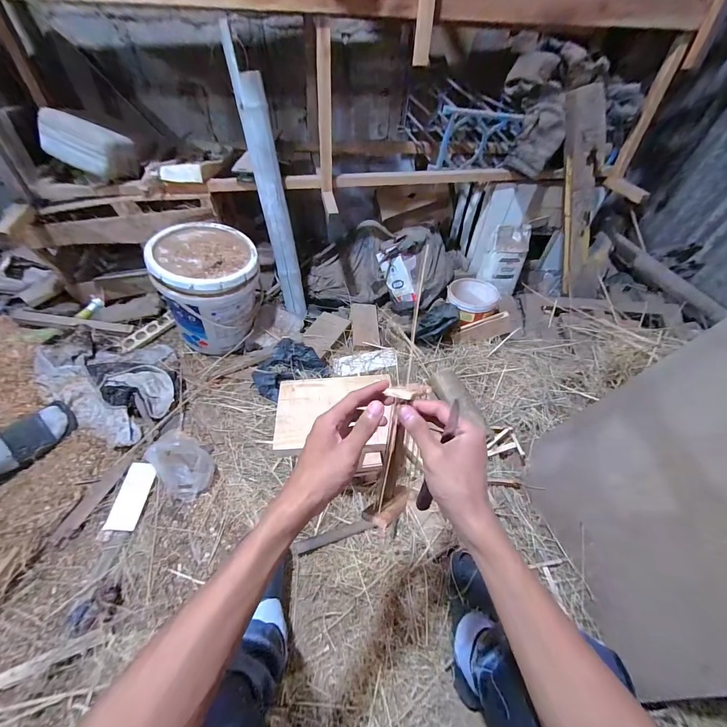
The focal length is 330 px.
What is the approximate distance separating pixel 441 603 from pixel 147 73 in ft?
6.363

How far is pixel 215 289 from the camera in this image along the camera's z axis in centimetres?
89.8

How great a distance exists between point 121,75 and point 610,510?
204.4 centimetres

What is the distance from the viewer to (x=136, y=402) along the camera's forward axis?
918mm

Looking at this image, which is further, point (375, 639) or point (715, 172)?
point (715, 172)

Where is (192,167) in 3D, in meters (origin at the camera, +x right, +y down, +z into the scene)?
(-0.512, -0.586, 0.974)

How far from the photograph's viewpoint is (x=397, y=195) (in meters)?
1.379

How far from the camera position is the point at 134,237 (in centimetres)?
102.4

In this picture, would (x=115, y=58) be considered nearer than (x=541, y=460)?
No

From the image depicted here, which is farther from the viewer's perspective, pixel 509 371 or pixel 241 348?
pixel 241 348

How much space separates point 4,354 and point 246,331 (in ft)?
2.323

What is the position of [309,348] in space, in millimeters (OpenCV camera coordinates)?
(-181, -50, 1081)

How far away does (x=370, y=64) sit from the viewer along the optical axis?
1231mm

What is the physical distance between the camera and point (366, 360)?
1.126 m

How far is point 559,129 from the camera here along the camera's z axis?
3.414 feet

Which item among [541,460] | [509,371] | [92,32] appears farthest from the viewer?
[92,32]

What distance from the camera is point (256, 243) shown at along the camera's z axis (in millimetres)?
1441

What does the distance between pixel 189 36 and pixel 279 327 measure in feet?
3.419

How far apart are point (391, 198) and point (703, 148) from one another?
1.240 metres

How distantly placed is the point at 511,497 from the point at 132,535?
93.1cm

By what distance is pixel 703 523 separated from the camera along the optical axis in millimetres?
591

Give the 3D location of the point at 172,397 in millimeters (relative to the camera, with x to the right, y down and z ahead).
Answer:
(-550, 98, 935)

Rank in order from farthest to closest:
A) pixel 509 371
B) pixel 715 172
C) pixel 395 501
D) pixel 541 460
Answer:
pixel 715 172 > pixel 509 371 > pixel 541 460 > pixel 395 501
